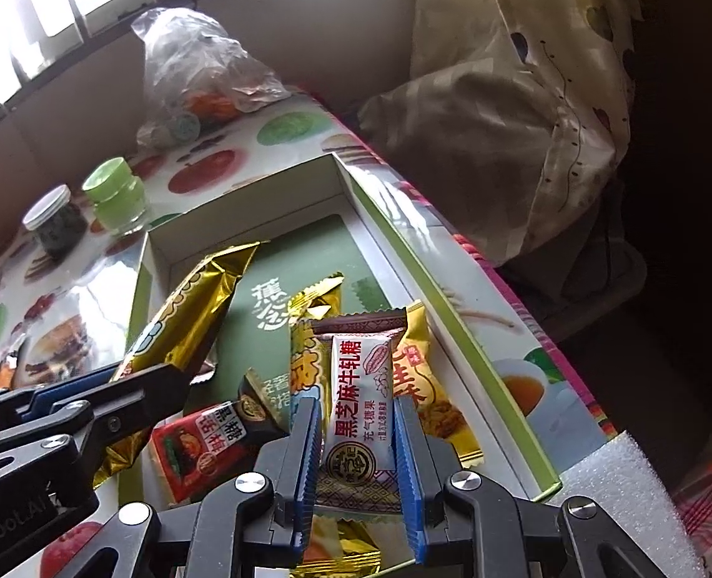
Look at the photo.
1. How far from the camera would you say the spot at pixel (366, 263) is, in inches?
8.6 in
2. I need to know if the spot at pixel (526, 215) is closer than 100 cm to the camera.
Yes
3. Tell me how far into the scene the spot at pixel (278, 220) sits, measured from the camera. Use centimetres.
27.1 cm
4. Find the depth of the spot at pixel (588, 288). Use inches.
21.8 in
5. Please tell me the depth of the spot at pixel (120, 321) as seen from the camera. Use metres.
0.241 m
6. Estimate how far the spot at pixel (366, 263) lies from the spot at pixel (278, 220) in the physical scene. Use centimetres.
8.8 cm
